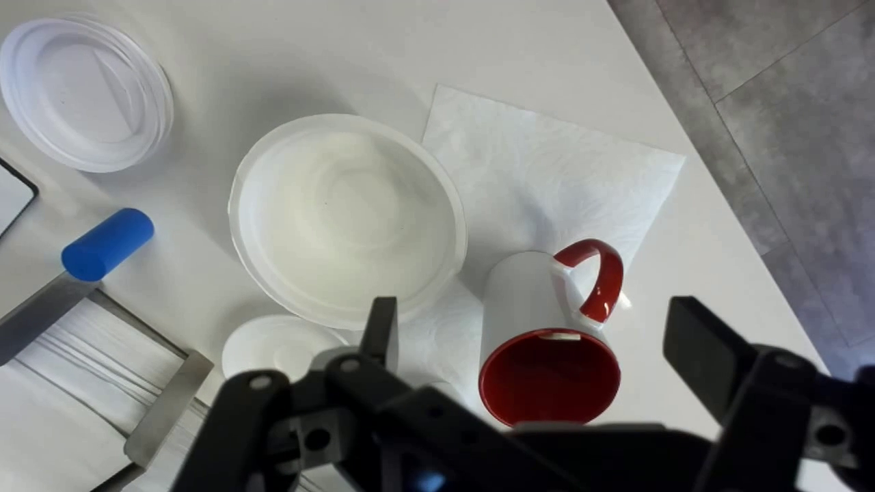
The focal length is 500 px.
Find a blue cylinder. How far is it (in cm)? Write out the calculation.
Location: (92, 255)
Edge pixels: (70, 273), (144, 214)
Size in the image = sqrt((144 - 70)**2 + (273 - 214)**2) = 95 px
Actual size ~ 6.5 cm
Depth = focal length * actual size / size in the image = 500 * 6.5 / 95 = 34.2 cm
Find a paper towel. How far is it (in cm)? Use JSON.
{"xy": [560, 183], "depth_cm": 35.8}
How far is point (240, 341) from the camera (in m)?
0.42
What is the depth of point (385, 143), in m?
0.34
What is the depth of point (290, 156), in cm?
33.3
